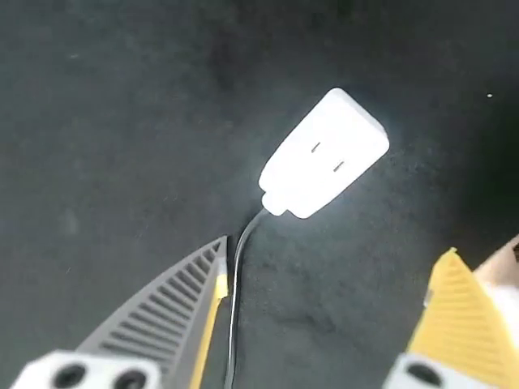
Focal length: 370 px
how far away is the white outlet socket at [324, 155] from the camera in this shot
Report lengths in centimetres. Looks like 14.6 centimetres.
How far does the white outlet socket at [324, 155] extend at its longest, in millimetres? Maybe 60 millimetres.
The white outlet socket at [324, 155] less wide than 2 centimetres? no
